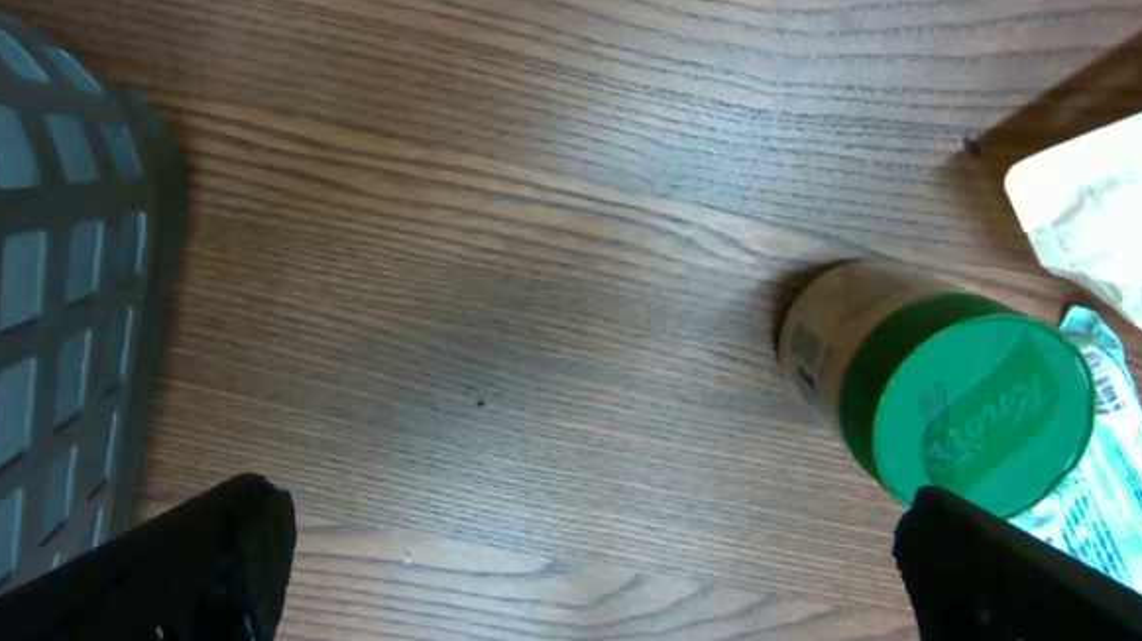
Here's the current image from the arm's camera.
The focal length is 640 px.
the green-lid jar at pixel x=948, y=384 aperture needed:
6.2 cm
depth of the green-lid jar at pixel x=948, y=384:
17.8 cm
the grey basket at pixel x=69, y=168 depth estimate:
15.8 cm
